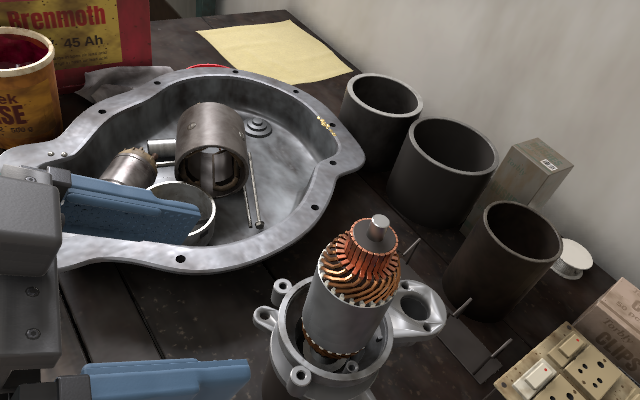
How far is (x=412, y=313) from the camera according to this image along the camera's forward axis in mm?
405

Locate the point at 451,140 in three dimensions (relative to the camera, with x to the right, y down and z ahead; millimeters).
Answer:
(188, -85, 659)

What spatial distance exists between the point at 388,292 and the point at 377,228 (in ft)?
0.155

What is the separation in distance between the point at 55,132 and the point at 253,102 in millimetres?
274

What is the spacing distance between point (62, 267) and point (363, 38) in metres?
0.672

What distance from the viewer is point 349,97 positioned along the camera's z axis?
0.636 metres

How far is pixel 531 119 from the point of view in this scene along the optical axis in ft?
2.166

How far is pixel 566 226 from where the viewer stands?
66.6cm

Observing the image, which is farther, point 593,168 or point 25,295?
point 593,168

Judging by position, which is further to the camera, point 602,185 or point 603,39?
point 602,185

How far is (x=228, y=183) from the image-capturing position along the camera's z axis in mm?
574

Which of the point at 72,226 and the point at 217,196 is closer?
the point at 72,226

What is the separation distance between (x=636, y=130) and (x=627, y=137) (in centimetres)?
1.3

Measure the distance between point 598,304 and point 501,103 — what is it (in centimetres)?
32.8

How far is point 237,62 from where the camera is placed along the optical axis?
82.8 cm

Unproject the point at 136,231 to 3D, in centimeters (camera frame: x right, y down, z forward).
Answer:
(-10.6, 1.8, 26.8)

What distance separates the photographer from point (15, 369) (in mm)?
157

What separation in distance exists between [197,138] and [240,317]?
0.205m

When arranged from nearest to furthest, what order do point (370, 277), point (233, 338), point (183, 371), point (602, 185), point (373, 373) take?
1. point (183, 371)
2. point (370, 277)
3. point (373, 373)
4. point (233, 338)
5. point (602, 185)

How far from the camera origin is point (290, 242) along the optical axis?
1.584ft

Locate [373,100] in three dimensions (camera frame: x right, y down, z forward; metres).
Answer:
(0.083, -0.154, 0.717)

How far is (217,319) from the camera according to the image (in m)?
0.465

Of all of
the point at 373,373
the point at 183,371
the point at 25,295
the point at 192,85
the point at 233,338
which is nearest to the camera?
the point at 25,295
